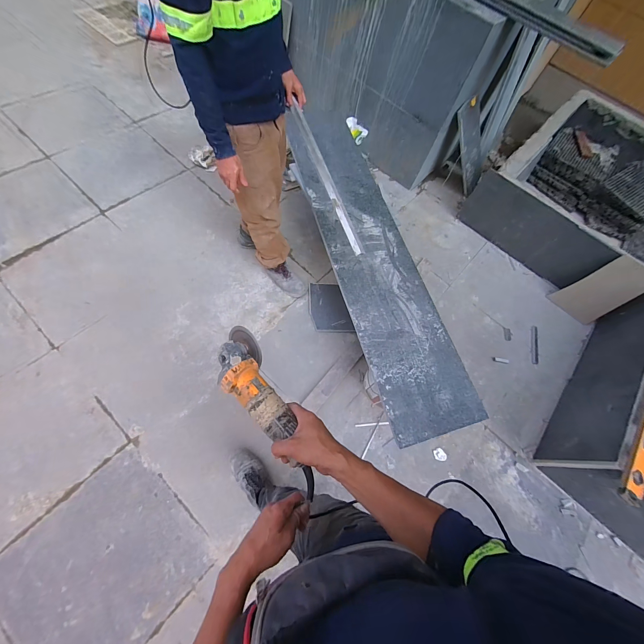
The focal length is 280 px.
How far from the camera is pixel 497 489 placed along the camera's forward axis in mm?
1398

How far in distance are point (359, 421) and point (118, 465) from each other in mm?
1103

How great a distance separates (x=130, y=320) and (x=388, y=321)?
4.350ft

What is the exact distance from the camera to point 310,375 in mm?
1520

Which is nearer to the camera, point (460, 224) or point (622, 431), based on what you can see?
point (622, 431)

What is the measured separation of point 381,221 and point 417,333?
25.87 inches

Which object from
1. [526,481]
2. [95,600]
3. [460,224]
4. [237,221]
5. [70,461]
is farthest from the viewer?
[460,224]

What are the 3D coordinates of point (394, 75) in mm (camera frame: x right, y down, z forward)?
(470, -1600, 1850)

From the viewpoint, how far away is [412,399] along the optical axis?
115.5cm

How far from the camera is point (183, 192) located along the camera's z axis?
197.6 cm

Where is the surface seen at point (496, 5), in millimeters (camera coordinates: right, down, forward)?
(896, -1625, 1461)

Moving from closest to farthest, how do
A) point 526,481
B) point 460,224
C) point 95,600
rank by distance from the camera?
1. point 95,600
2. point 526,481
3. point 460,224

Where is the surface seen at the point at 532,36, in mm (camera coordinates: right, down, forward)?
(1368, -1860, 1851)

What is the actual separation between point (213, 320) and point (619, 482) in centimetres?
190.4

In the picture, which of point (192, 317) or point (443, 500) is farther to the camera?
point (192, 317)

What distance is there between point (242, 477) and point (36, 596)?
81.2cm

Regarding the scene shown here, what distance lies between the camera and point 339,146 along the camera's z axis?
1782 millimetres

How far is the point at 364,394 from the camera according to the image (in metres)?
1.498

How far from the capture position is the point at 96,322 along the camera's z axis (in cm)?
148.0

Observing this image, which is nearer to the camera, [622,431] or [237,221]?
[622,431]

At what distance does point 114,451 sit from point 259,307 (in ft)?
3.088

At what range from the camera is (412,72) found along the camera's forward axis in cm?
177.4

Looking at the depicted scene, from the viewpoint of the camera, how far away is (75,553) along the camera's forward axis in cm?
110.1
